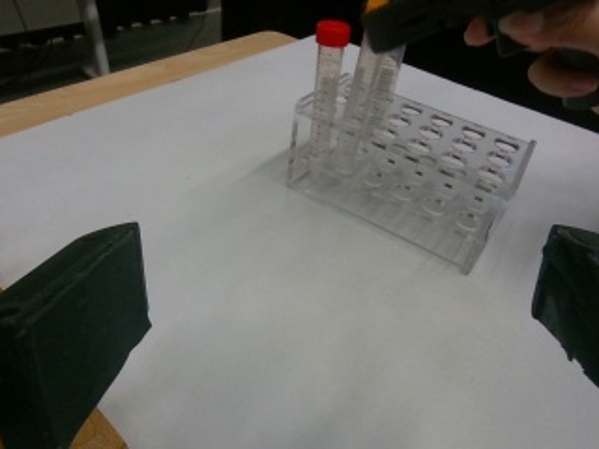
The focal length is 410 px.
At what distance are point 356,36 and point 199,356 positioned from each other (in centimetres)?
112.9

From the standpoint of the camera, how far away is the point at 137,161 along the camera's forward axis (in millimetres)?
336

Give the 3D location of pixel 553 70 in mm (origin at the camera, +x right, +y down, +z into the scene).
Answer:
(150, -91, 238)

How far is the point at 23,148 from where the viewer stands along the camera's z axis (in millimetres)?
333

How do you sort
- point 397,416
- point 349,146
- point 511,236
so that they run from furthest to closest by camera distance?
point 511,236
point 349,146
point 397,416

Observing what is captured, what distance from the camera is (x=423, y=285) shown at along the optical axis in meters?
0.270

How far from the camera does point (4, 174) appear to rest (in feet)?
1.004

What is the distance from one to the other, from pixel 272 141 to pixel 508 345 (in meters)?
0.256

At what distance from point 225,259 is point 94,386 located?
19.8 centimetres

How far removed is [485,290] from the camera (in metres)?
0.272

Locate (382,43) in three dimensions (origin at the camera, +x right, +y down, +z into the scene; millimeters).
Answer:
(48, -103, 232)

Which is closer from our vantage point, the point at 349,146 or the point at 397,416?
the point at 397,416

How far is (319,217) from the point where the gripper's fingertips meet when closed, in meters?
0.198

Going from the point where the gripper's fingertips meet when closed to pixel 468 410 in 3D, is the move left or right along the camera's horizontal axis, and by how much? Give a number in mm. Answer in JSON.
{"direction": "right", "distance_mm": 78}

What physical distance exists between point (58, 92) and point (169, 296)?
33.4 centimetres

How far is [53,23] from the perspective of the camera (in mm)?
1507

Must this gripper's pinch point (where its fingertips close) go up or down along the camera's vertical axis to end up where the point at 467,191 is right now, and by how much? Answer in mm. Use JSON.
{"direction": "up", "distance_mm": 28}

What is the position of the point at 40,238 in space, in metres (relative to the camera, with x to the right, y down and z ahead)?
(-0.169, 0.009, 0.264)

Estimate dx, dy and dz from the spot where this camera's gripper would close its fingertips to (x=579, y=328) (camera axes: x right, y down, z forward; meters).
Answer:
(0.043, 0.012, -0.037)

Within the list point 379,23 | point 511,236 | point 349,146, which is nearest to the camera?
point 379,23

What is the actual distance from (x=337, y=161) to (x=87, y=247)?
240 millimetres

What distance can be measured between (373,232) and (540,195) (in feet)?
0.580

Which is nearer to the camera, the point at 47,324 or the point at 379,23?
the point at 47,324

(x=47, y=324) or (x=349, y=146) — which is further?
(x=349, y=146)

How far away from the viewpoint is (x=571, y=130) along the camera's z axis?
1.548ft

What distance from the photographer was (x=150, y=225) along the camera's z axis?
28.4cm

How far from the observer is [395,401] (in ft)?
0.688
